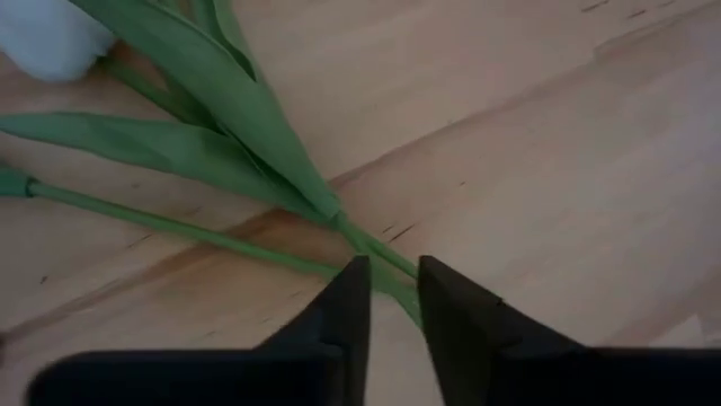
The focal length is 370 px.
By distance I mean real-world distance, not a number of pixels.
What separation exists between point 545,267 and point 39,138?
20.2 centimetres

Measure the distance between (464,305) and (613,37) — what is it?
6.35 inches

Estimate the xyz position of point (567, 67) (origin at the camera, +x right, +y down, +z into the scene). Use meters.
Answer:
(0.090, -0.061, 0.159)

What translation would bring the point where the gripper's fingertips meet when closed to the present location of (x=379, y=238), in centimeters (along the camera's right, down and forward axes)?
(-0.3, -0.6, 4.1)

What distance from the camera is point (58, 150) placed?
0.404 feet

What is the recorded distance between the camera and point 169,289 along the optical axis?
0.447 feet

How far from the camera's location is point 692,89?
6.86 inches

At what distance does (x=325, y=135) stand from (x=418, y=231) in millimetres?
55

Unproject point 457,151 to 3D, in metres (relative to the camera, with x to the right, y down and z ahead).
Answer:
(0.040, -0.023, 0.153)

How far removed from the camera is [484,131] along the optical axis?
0.508 ft

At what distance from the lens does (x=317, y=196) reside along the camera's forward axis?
0.129m

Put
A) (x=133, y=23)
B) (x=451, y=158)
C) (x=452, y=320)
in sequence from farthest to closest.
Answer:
(x=451, y=158) → (x=133, y=23) → (x=452, y=320)

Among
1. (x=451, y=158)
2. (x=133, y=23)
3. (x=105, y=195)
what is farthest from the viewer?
(x=451, y=158)

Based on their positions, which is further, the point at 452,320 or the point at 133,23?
the point at 133,23

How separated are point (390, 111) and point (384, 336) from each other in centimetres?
9.4

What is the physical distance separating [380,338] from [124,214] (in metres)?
0.110

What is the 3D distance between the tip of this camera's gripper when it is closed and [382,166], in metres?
0.052

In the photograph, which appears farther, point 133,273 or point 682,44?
point 682,44

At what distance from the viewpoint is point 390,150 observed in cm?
14.7

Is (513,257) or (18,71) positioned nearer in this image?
(18,71)

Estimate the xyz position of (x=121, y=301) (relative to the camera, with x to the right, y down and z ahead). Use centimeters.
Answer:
(-8.9, 3.5, 13.3)

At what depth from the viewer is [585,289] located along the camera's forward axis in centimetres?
17.6

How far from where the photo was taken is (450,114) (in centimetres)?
15.1

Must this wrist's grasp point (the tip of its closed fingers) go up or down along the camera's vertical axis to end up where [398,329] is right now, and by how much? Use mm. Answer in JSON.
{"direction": "down", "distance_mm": 34}

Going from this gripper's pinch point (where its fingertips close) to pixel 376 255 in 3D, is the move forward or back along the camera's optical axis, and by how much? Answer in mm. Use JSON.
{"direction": "forward", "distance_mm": 40}

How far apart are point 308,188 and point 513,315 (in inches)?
3.16

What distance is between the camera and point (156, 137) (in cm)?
11.4
